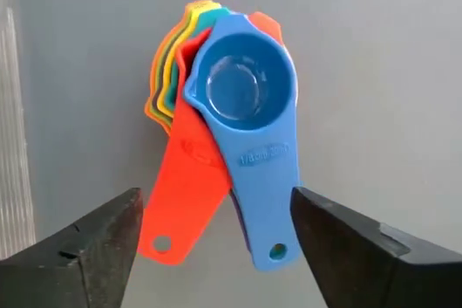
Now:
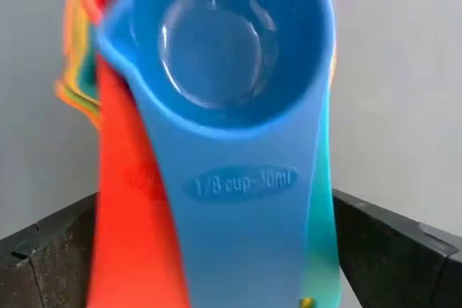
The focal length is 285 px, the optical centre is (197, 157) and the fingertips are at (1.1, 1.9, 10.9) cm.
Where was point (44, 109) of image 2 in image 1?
[115, 120]
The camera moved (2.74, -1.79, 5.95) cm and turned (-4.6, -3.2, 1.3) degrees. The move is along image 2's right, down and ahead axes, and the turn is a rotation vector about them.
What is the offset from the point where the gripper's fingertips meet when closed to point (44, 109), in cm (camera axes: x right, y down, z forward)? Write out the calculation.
In image 1: (115, 120)
Lens distortion: small
Without the rotation = (115, 120) rotated by (4.6, 3.2, -1.3) degrees = (130, 99)
Parallax in x = 130 - 44 = 86 px
Pixels from centre = 130 - 197 = -67 px
Depth = (focal length * move right - pixels from centre * move ahead) / parallax = (285 * 2.74 - (-67) * 5.95) / 86 = (780.9 - (-398.65)) / 86 = 1179.55 / 86 = 13.7 cm
Right of the camera = (x - centre x) * depth / focal length = (44 - 197) * 13.7 / 285 = -7.4 cm
Down from the camera = (y - centre y) * depth / focal length = (109 - 157) * 13.7 / 285 = -2.3 cm
From the fingertips = (right, down, depth) - fingertips = (-7.4, -2.3, 13.7) - (1.1, 1.9, 10.9) = (-8.5, -4.2, 2.8) cm
Between the fingers? no
